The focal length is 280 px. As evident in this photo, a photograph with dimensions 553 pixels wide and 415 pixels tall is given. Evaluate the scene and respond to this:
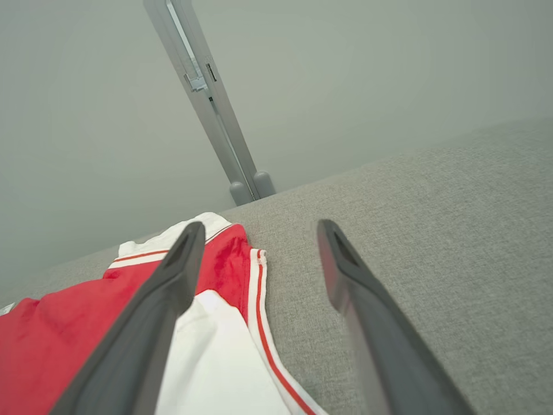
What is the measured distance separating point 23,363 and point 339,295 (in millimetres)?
310

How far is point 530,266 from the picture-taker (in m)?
0.197

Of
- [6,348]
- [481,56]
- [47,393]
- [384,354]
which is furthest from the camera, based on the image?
[481,56]

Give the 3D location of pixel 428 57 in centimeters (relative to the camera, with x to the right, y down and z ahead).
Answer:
(27.5, -27.2, 53.0)

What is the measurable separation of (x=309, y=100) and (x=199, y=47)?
0.224 meters

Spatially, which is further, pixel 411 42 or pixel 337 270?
pixel 411 42

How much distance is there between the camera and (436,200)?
0.270 m

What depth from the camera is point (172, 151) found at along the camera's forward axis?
22.60 inches

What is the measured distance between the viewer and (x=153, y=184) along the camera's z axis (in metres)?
0.607

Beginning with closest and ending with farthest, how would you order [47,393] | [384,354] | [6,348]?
[384,354]
[47,393]
[6,348]

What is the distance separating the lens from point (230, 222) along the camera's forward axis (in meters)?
0.339

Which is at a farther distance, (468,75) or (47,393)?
(468,75)

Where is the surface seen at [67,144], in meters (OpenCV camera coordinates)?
(-0.431, -0.130, 0.540)

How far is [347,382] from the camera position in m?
0.168

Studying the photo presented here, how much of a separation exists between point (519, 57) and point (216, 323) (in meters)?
0.700

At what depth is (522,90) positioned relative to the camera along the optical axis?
0.581 m

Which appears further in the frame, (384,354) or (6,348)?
(6,348)

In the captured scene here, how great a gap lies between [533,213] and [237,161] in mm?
474

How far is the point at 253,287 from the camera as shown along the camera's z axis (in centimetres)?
23.3

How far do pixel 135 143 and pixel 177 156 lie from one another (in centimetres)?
8.8

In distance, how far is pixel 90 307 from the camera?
256mm

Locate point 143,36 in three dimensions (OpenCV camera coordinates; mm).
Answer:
(-231, -299, 468)

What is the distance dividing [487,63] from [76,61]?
2.472 ft
